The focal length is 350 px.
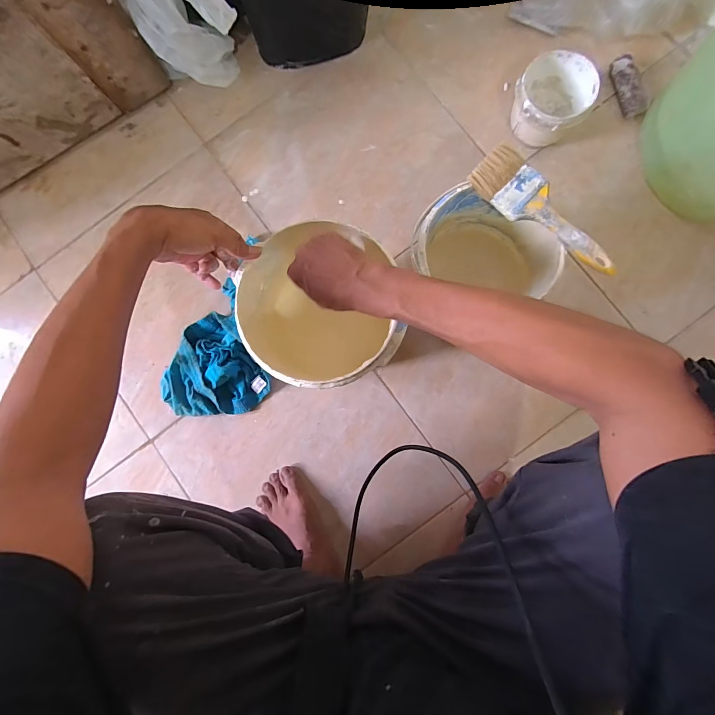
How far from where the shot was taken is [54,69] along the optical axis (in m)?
0.533

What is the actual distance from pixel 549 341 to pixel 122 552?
33.4 centimetres

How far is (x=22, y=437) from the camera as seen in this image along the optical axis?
225 mm

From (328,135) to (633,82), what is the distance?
516 mm

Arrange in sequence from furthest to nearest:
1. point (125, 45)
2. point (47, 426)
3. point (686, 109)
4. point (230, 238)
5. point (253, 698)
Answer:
point (125, 45), point (686, 109), point (230, 238), point (253, 698), point (47, 426)

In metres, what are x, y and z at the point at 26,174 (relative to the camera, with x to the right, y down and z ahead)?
(-0.607, -0.334, 0.639)

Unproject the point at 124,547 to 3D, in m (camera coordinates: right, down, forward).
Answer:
(-0.163, 0.134, 0.245)

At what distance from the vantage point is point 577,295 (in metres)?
0.603

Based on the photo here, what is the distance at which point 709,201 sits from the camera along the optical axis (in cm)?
53.8

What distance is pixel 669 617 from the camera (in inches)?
6.57

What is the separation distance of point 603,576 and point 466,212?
44.5cm

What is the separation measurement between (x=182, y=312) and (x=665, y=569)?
67.5 centimetres

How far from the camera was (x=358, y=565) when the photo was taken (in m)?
0.573

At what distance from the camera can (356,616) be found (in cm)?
35.0

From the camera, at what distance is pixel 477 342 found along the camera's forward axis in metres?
0.291

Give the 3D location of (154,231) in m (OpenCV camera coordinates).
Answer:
(-0.198, -0.122, 0.340)

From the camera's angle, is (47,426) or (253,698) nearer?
(47,426)

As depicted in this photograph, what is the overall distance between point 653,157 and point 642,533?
644mm

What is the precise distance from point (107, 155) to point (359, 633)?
2.767 ft

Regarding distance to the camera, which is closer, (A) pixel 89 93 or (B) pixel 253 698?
(B) pixel 253 698

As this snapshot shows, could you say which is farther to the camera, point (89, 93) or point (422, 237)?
point (89, 93)

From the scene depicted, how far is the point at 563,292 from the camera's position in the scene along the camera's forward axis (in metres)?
0.618

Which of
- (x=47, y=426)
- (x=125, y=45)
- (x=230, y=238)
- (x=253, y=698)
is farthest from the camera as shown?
(x=125, y=45)
